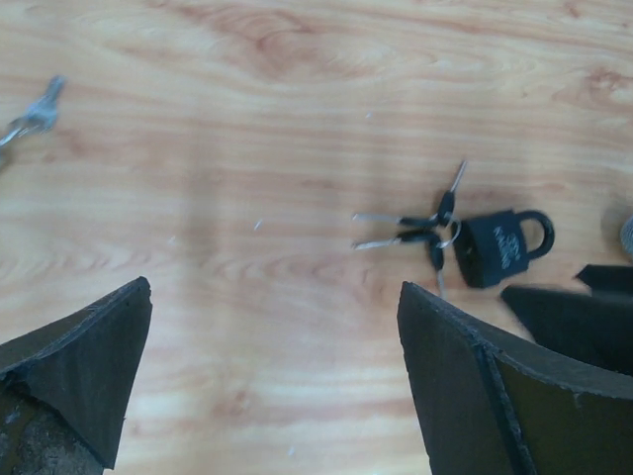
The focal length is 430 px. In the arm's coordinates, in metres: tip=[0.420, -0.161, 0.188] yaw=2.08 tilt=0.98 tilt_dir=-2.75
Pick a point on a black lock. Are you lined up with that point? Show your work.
Black lock: at (490, 242)
Spot straight below the gripper: (235, 283)
Error right in the picture ≈ 0.193 m
Error up in the picture ≈ 0.033 m
Picture right, in the arm's axes = (cos(yaw), sin(yaw)) = (cos(2.08), sin(2.08)) = (-0.487, 0.873)
Picture up, in the arm's axes = (-sin(yaw), cos(yaw)) = (-0.873, -0.487)
Move = error right × picture right + error up × picture up = 0.193 × (-0.487, 0.873) + 0.033 × (-0.873, -0.487) = (-0.123, 0.152) m
New position = tip + move = (0.420, -0.161) + (-0.123, 0.152) = (0.297, -0.009) m
Length of the move = √((-0.123)² + 0.152²) = 0.196 m
Lined up (within 0.02 m)? 0.196 ≥ 0.02, so no
